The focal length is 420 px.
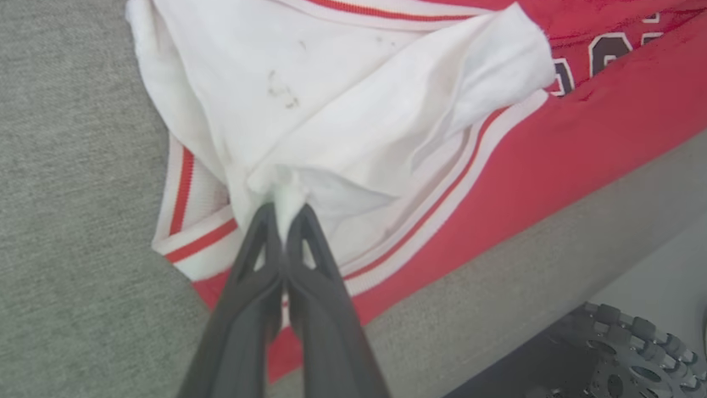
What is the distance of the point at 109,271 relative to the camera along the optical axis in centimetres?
12.3

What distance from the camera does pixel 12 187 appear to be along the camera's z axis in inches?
4.43

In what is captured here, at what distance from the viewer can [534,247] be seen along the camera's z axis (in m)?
0.21

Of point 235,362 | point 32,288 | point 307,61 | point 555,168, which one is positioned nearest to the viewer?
point 235,362

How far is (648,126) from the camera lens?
0.759ft

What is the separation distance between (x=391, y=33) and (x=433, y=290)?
0.11 m

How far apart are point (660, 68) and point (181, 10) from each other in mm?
260

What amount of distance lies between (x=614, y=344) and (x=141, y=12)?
57.4 cm

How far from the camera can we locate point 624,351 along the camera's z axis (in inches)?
19.91

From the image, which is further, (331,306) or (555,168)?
(555,168)

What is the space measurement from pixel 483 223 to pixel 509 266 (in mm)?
37

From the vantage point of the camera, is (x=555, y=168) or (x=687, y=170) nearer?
(x=555, y=168)

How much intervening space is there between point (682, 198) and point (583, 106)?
0.12 metres

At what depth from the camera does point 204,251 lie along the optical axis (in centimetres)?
12.9

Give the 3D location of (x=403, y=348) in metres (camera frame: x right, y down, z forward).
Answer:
(0.020, 0.060, 0.173)

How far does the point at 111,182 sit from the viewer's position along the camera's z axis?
0.12 metres

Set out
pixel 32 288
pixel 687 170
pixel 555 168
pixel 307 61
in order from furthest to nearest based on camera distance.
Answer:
pixel 687 170
pixel 555 168
pixel 307 61
pixel 32 288

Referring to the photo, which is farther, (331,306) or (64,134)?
(64,134)

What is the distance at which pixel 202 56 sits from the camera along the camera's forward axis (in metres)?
0.13

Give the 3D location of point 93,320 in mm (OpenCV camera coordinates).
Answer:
(-80, 38, 120)

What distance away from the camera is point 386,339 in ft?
0.56

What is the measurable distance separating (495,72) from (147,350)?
0.16m

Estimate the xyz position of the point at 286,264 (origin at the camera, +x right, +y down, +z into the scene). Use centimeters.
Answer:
(-1.3, 1.3, 8.2)
